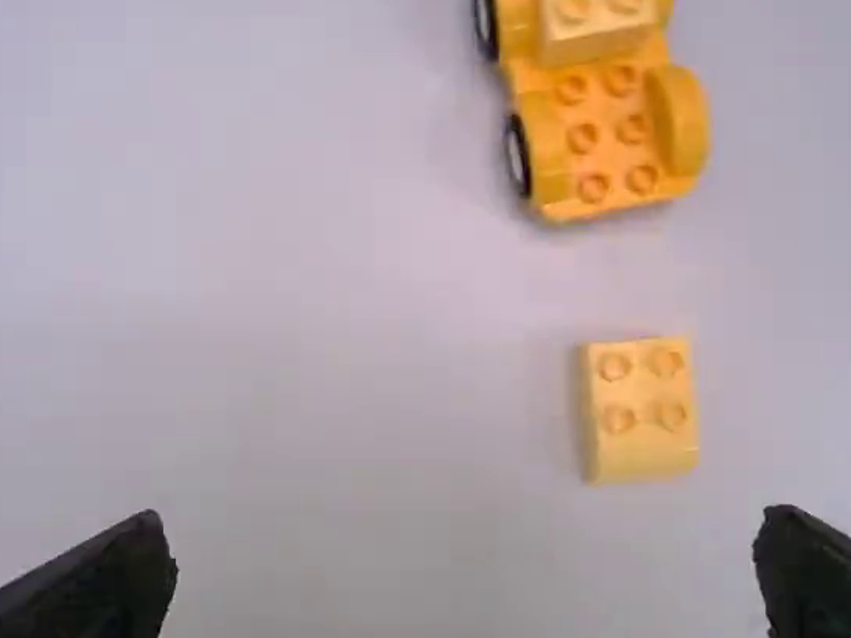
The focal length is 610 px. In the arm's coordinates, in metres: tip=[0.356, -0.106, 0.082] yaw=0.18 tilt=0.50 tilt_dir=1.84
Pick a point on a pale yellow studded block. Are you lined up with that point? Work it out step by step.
Pale yellow studded block: pixel (641, 424)
Where the gripper would land: (483, 435)
Error right in the image ≈ 0.051 m
Error up in the image ≈ 0.006 m
Image right, in the arm's axes = (cos(yaw), sin(yaw)) = (cos(0.18), sin(0.18)) = (0.984, 0.179)
Image up, in the arm's axes = (-sin(yaw), cos(yaw)) = (-0.179, 0.984)
Move = error right × image right + error up × image up = 0.051 × (0.984, 0.179) + 0.006 × (-0.179, 0.984) = (0.049, 0.015) m
Goal = tip + move = (0.356, -0.106) + (0.049, 0.015) = (0.405, -0.091) m
Distance to move = √(0.049² + 0.015²) = 0.051 m
Lined up (within 0.02 m)? 0.051 ≥ 0.02, so no
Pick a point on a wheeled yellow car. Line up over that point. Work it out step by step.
Wheeled yellow car: pixel (607, 128)
Where the gripper would land: (483, 435)
Error right in the image ≈ 0.040 m
Error up in the image ≈ 0.098 m
Image right, in the arm's axes = (cos(yaw), sin(yaw)) = (cos(0.18), sin(0.18)) = (0.984, 0.179)
Image up, in the arm's axes = (-sin(yaw), cos(yaw)) = (-0.179, 0.984)
Move = error right × image right + error up × image up = 0.040 × (0.984, 0.179) + 0.098 × (-0.179, 0.984) = (0.022, 0.104) m
Goal = tip + move = (0.356, -0.106) + (0.022, 0.104) = (0.378, -0.002) m
Distance to move = √(0.022² + 0.104²) = 0.106 m
Lined up before the move (within 0.02 m)? 0.106 ≥ 0.02, so no
